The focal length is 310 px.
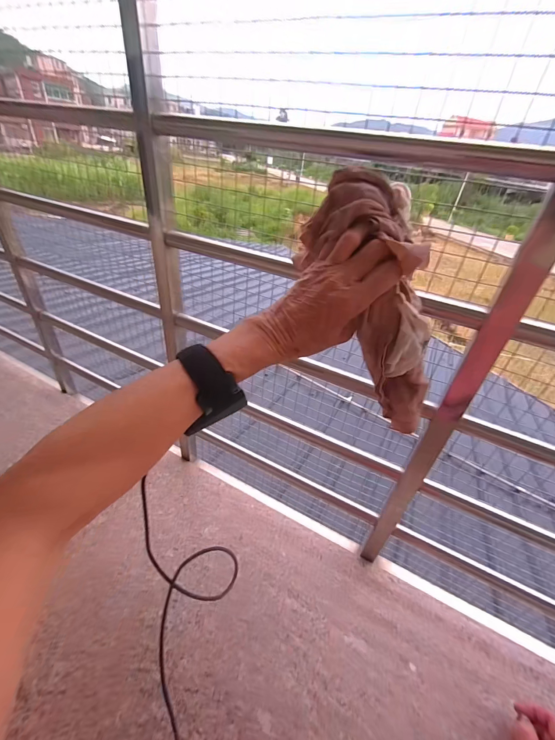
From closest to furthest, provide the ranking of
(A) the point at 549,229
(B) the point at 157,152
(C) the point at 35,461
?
(C) the point at 35,461 → (A) the point at 549,229 → (B) the point at 157,152

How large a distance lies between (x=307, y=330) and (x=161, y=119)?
299mm

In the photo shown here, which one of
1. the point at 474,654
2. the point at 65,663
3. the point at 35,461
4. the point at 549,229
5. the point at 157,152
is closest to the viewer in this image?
the point at 35,461

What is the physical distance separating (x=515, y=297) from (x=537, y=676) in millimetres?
562

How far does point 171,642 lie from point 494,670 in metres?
0.461

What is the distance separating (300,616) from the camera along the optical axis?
47.5 cm

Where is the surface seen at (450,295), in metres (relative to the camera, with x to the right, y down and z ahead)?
(0.169, -0.073, 0.308)

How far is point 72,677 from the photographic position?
1.310 ft

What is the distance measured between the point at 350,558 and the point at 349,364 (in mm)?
368

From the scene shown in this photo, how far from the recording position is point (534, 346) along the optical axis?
297 mm

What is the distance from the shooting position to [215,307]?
18.11 inches

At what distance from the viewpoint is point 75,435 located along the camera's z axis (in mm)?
212

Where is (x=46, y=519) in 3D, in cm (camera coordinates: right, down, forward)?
(-13.7, 8.9, 18.7)

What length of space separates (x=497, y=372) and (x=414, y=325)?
4.91 inches

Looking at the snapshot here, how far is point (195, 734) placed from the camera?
372 millimetres

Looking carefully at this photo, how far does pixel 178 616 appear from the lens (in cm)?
46.0

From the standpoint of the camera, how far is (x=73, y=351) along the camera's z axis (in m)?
0.783

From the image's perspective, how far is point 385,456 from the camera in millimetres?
438

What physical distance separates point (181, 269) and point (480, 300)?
0.372 metres

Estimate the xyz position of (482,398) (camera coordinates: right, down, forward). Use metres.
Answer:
(0.226, 0.031, 0.347)

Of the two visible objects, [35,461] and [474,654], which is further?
[474,654]

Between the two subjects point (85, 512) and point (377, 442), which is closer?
point (85, 512)
